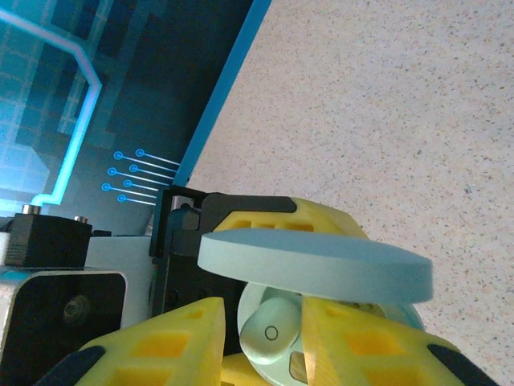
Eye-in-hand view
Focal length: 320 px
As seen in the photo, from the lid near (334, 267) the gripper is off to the left.
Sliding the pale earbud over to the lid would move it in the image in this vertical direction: up.
